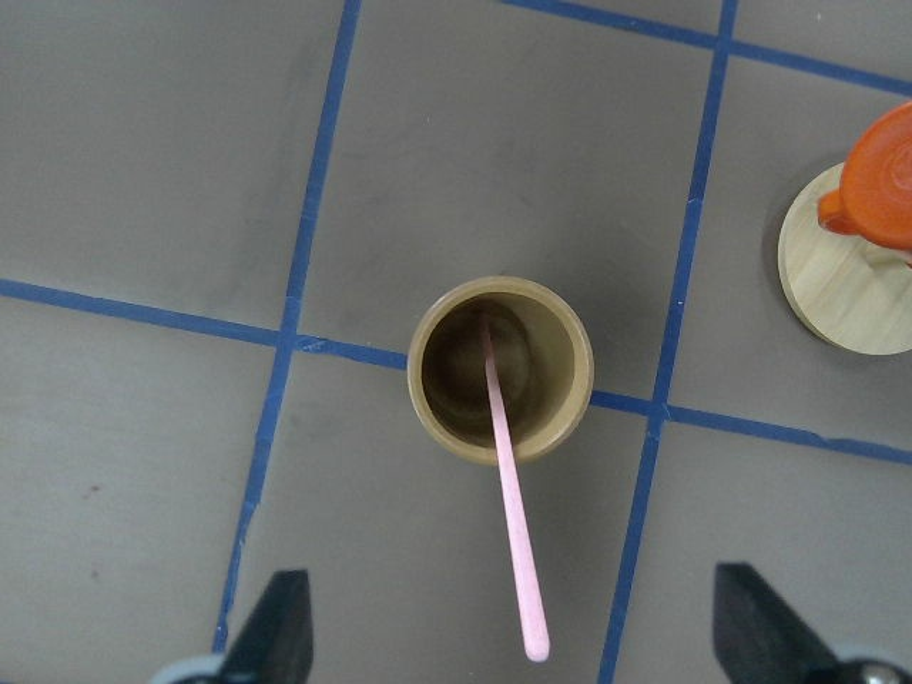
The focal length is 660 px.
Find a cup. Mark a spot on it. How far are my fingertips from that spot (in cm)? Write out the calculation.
Where the fingertips would meet: at (507, 580), depth ≈ 16.0 cm
Cup: at (543, 349), depth ≈ 36.1 cm
Ahead = object depth − fingertip depth = 36.1 − 16.0 = 20.1 cm
Right of the fingertips ≈ 3.4 cm
Down from the fingertips ≈ -5.3 cm
Straight-line distance = √(ahead² + right² + down²) = √(20.1² + 3.4² + (-5.3)²) = 21.1 cm
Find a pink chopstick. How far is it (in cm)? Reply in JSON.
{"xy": [533, 623], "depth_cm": 21.0}
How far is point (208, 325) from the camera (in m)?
0.40
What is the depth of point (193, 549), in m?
0.40
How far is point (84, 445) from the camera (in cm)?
39.8
